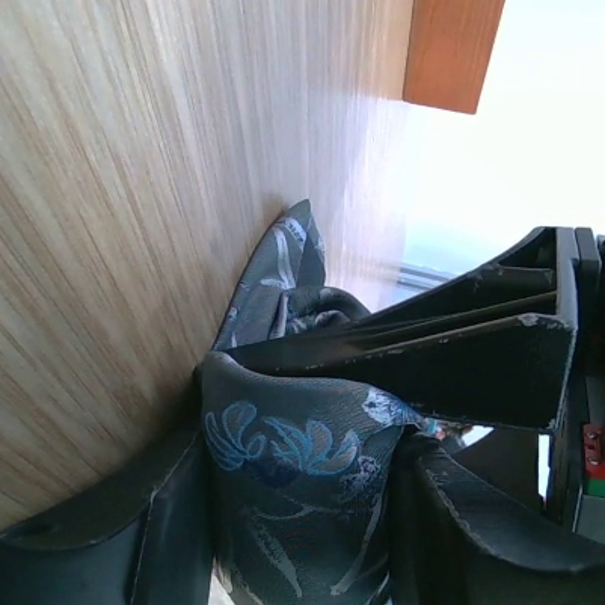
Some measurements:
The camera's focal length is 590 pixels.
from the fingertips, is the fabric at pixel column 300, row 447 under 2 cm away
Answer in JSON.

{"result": false}

